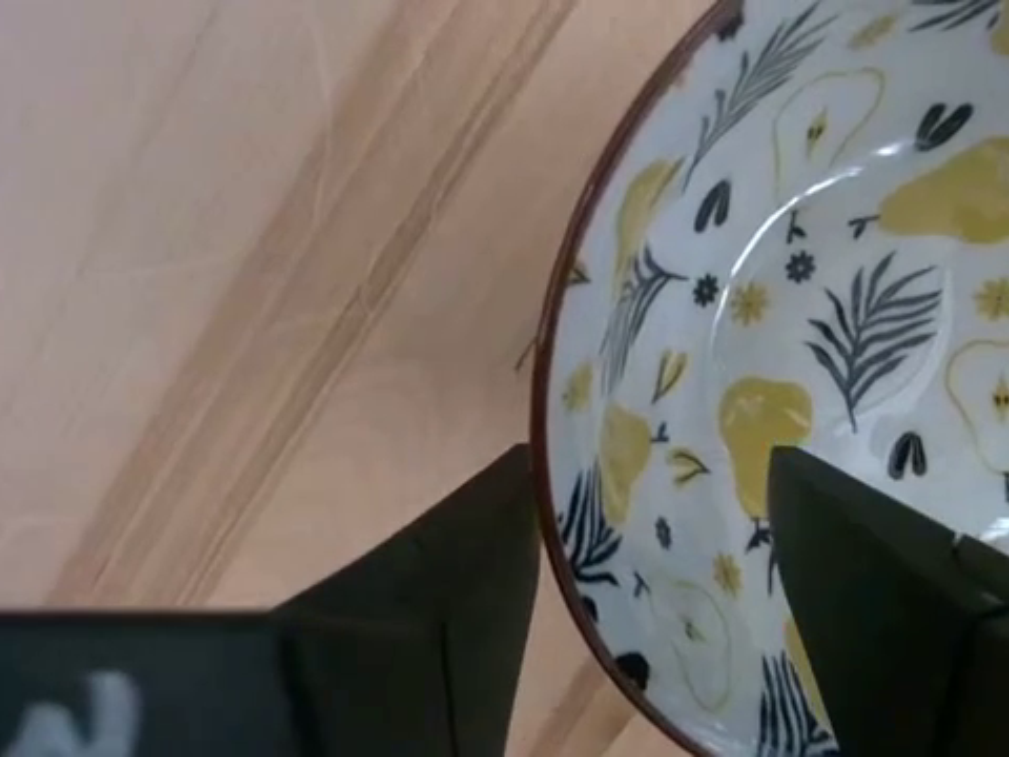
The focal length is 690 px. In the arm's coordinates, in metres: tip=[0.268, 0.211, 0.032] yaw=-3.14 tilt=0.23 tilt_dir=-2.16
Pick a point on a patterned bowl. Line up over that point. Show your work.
Patterned bowl: at (913, 263)
Going straight down, the gripper lands at: (653, 495)
Gap right in the image ≈ 0.047 m
Gap up in the image ≈ 0.037 m
Image right, in the arm's axes = (cos(yaw), sin(yaw)) = (cos(-3.14), sin(-3.14)) = (-1.000, -0.002)
Image up, in the arm's axes = (-sin(yaw), cos(yaw)) = (0.002, -1.000)
Move = gap right × image right + gap up × image up = 0.047 × (-1.000, -0.002) + 0.037 × (0.002, -1.000) = (-0.047, -0.037) m
Goal = tip + move = (0.268, 0.211) + (-0.047, -0.037) = (0.221, 0.174) m
Length of the move = √((-0.047)² + (-0.037)²) = 0.060 m
Lined up before the move (within 0.02 m)? 0.060 ≥ 0.02, so no
